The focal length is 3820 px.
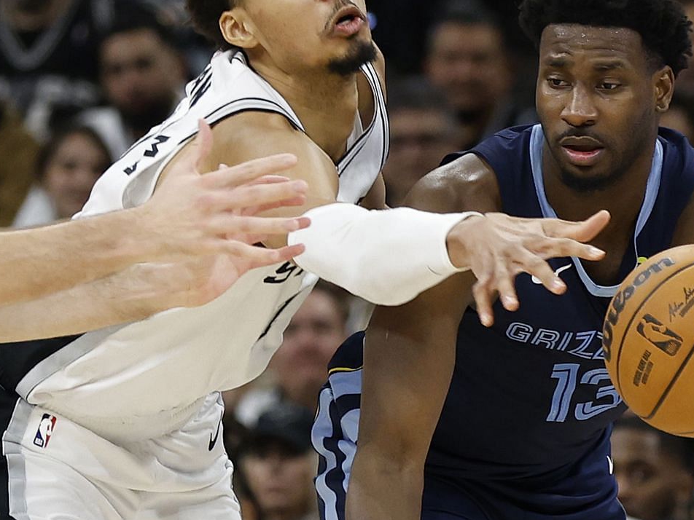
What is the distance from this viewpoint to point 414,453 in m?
8.99

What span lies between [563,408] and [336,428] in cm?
69

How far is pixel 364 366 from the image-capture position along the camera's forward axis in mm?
9276

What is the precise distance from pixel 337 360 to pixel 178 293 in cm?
297

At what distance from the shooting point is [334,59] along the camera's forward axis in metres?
9.14

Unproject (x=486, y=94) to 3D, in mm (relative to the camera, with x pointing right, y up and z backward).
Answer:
(632, 751, -17288)

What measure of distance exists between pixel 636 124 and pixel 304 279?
89 cm

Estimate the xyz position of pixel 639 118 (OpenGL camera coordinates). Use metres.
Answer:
(0.71, 0.34, -9.23)

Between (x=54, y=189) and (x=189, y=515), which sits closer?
(x=189, y=515)

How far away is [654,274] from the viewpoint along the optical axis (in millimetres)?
8489

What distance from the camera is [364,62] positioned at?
9191 mm

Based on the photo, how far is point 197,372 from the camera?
30.1 feet

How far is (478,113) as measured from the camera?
682 inches

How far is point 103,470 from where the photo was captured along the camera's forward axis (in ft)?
30.7

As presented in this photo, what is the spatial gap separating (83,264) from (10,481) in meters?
2.52

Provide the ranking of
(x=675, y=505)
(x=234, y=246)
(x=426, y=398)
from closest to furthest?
(x=234, y=246), (x=426, y=398), (x=675, y=505)

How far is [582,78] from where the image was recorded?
9.21m

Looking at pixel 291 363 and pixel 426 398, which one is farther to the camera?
pixel 291 363

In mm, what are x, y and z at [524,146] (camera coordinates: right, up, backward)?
(443, 285, -9548)

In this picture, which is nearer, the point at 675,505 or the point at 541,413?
the point at 541,413

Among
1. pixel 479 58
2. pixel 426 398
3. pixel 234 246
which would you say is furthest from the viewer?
pixel 479 58

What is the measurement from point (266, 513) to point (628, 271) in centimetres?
543

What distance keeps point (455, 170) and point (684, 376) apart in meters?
1.34
